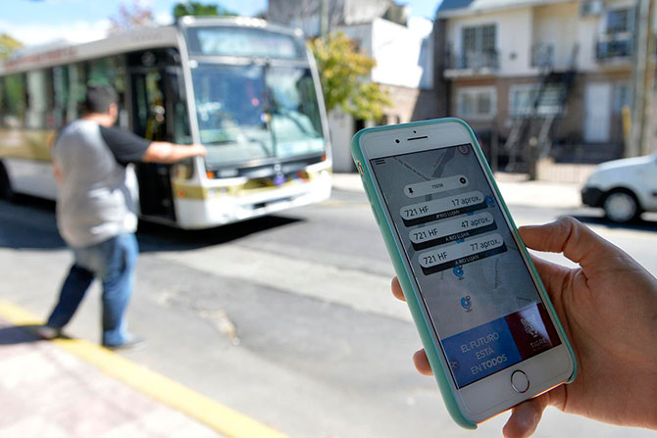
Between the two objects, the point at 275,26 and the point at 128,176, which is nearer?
the point at 128,176

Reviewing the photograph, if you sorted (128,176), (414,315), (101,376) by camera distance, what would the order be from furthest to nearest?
(128,176)
(101,376)
(414,315)

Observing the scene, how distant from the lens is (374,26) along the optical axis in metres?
6.23

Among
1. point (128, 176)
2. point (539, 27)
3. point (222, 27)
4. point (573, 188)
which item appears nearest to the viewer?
point (128, 176)

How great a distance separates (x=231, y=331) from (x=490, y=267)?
12.1ft

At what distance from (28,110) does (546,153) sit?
13.4 m

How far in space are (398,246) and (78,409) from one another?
8.97ft

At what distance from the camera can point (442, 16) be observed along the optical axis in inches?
239

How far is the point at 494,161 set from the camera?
12086 mm

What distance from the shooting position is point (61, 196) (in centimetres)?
426

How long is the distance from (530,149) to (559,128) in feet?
28.1

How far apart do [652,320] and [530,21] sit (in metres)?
16.9

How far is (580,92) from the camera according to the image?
22328 millimetres

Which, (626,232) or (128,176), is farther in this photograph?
(626,232)

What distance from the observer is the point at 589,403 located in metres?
1.61

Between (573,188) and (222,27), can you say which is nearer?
(222,27)

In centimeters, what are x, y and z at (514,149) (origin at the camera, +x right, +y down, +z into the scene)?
(522, -195, 1609)

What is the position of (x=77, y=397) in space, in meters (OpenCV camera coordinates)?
(-1.51, 1.07, 3.45)

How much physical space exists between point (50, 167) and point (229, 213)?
4.23m

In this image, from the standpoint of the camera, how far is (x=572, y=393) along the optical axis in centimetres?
162

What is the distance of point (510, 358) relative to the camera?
1.41m

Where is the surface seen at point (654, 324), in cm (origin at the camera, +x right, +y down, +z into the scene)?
(87, 28, 153)

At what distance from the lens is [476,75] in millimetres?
14844
